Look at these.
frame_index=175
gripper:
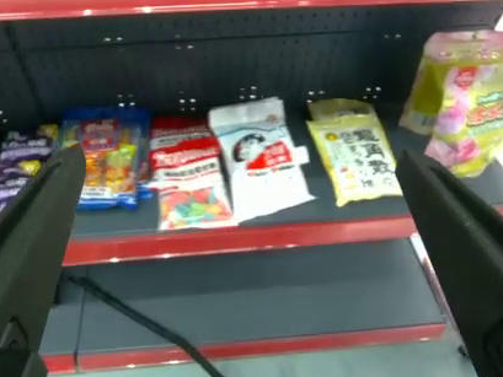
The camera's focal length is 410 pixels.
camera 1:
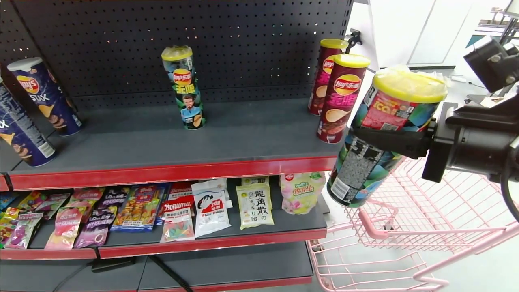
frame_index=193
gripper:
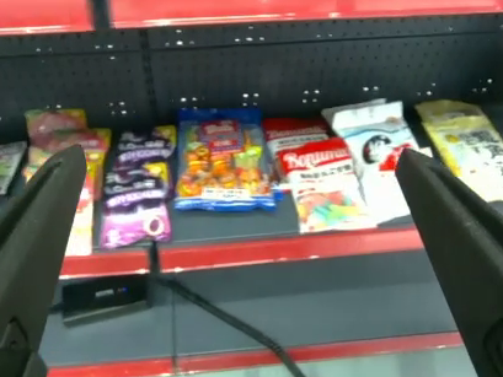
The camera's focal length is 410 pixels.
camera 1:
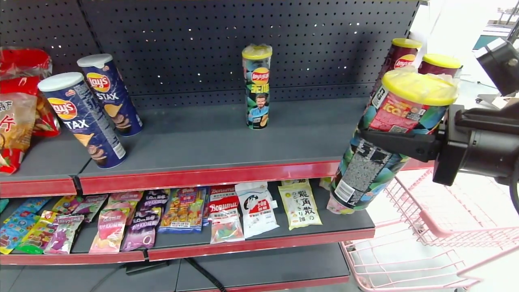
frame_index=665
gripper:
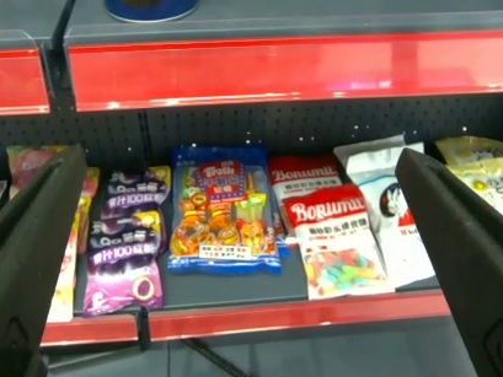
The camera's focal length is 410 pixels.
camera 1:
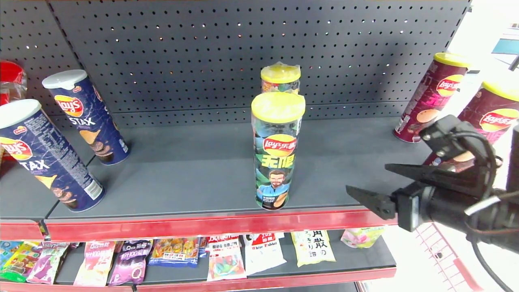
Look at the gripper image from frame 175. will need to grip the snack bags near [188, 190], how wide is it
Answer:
About 4.7 inches.
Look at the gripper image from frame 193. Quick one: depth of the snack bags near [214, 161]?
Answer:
About 27.1 inches.
